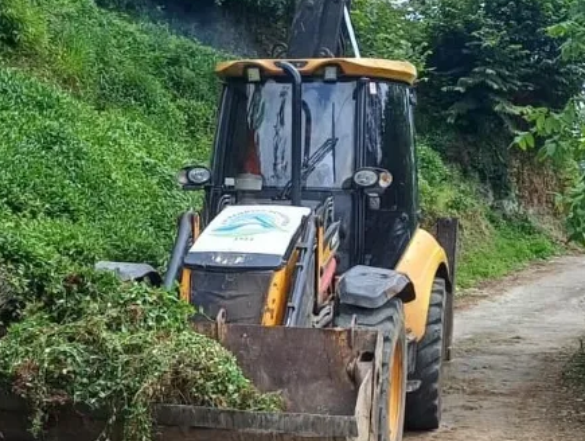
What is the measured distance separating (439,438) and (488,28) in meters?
17.3

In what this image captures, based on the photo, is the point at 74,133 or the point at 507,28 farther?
the point at 507,28

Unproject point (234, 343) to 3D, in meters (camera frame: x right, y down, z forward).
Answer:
(-0.32, 0.66, 6.25)

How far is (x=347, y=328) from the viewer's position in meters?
6.30

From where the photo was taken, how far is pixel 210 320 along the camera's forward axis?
6.44 m

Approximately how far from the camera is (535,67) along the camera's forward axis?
24714mm

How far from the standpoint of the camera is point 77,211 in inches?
420

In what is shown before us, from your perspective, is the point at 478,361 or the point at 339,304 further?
the point at 478,361

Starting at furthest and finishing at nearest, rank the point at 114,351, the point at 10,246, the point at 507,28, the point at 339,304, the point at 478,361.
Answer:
the point at 507,28 → the point at 478,361 → the point at 10,246 → the point at 339,304 → the point at 114,351

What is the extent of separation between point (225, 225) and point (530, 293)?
1130cm

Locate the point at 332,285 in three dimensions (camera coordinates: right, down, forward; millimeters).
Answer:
(246, 406, 7350)

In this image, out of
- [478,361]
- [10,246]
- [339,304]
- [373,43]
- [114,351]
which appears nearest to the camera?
[114,351]

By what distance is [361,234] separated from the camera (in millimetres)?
8020

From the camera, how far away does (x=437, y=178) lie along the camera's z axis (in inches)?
871

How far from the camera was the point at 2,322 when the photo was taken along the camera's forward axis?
7.60m

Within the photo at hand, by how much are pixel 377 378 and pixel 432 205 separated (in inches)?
560

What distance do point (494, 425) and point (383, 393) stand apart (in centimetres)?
250

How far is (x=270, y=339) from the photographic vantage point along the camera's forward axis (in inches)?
246

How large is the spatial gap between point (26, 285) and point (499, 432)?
3540 mm

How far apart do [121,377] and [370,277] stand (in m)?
2.11

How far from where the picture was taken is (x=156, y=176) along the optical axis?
527 inches

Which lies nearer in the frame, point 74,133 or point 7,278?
point 7,278

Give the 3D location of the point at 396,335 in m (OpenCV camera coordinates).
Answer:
(0.61, 0.68, 7.08)
